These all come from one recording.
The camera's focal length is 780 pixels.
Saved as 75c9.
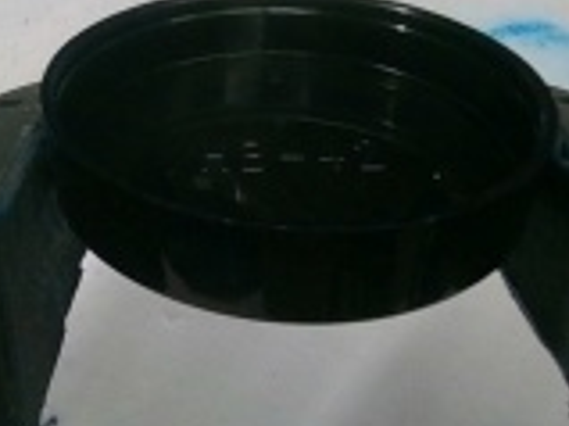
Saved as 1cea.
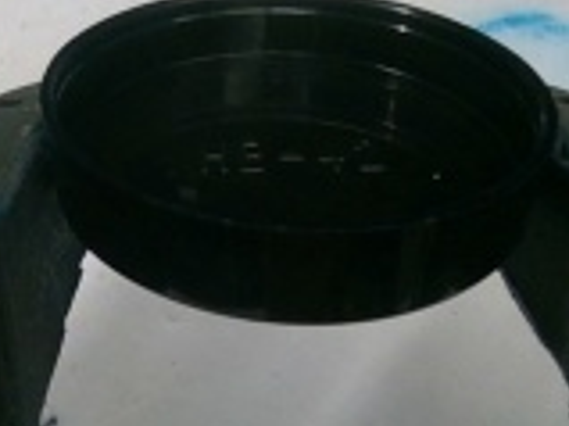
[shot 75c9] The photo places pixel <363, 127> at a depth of 0.095 m.
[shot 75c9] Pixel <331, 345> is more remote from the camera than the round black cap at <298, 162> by 0.060 m.
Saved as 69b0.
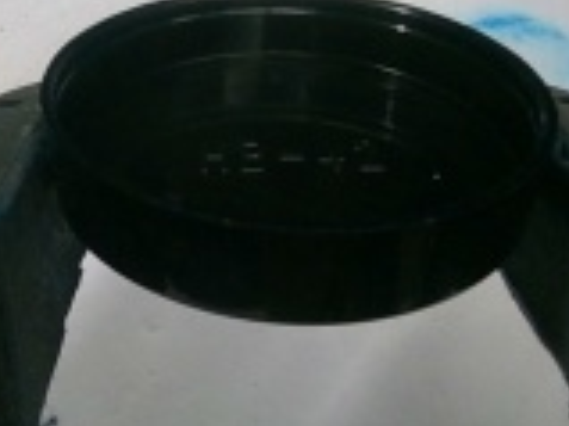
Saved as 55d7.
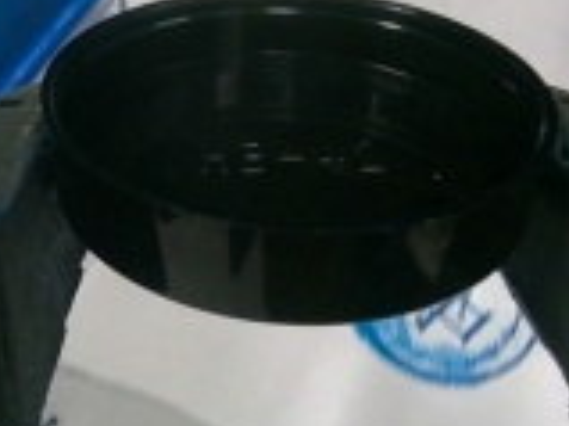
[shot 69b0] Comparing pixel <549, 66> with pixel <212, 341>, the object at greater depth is pixel <549, 66>.
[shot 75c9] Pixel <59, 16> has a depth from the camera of 0.210 m.
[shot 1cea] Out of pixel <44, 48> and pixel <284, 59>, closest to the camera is pixel <284, 59>.
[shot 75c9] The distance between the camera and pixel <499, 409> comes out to 0.144 m.
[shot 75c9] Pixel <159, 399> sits 0.150 m from the camera.
